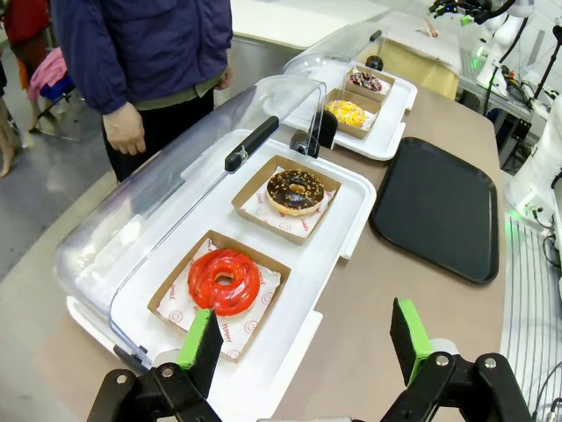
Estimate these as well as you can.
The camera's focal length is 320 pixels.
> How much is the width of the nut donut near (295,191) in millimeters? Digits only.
92
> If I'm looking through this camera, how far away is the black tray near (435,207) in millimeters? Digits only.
568
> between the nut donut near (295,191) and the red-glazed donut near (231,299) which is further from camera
nut donut
